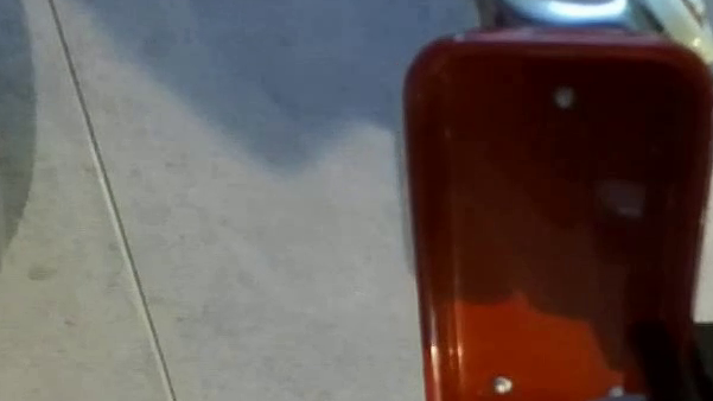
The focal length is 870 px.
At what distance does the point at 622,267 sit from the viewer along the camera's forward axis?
163mm

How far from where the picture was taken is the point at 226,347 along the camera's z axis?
10.51 inches

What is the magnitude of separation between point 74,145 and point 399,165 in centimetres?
8.8

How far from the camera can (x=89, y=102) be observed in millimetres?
248

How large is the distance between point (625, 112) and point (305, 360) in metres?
0.143

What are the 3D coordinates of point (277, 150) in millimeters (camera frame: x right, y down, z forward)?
(-20, -13, 239)

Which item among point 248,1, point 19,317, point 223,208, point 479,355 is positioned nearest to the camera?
point 479,355

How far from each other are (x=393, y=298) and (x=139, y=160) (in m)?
0.077

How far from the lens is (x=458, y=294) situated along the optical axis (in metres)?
0.174

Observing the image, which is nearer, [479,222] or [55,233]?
[479,222]

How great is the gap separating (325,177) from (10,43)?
0.085m

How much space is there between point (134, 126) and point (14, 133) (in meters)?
0.033

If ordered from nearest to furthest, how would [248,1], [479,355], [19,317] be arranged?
[479,355], [248,1], [19,317]

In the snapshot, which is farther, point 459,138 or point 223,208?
point 223,208

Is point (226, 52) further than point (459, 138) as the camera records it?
Yes

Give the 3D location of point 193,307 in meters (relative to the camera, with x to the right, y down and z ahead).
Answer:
(-0.046, 0.032, 0.264)

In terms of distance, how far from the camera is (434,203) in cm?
16.2

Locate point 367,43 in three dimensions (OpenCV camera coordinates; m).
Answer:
(0.003, -0.038, 0.221)

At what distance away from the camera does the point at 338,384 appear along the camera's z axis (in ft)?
0.862

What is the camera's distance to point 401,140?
22.9 cm

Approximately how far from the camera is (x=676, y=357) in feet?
0.477

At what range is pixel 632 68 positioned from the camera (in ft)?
0.480
